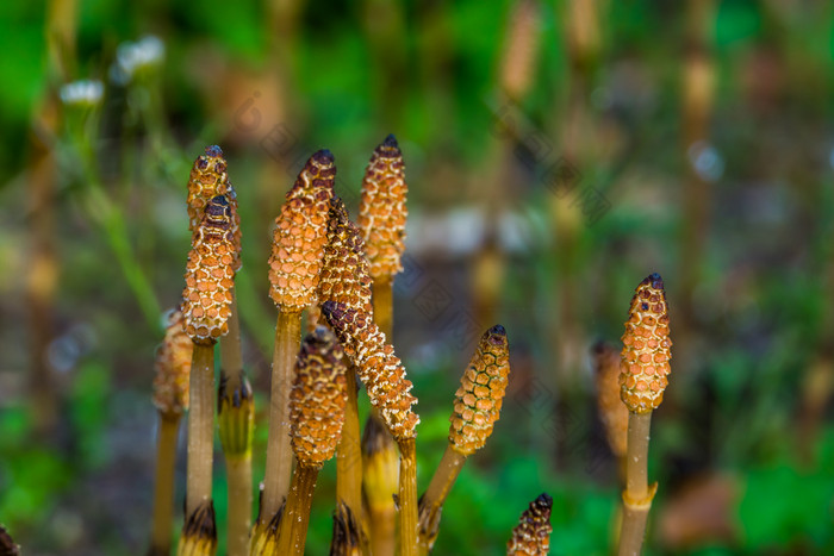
How long does the orange-brown cone located at column 302, row 235 measure from end to end? In centimeters, please. A rough figure will do. Reply in plain English. Answer: From one end to the other, the orange-brown cone located at column 302, row 235 is roughly 3 cm.
From this vantage point, how far off is the orange-brown cone located at column 302, row 235? In centimeters, please. A rough figure will do. Reply in plain English. Answer: The distance between the lens and the orange-brown cone located at column 302, row 235 is 23 cm.
The field horsetail plant located at column 291, row 304 is how far from the camera? In centimeters, please. A rough figure will do. Reply in plain English. Answer: The field horsetail plant located at column 291, row 304 lies at roughly 24 cm from the camera.
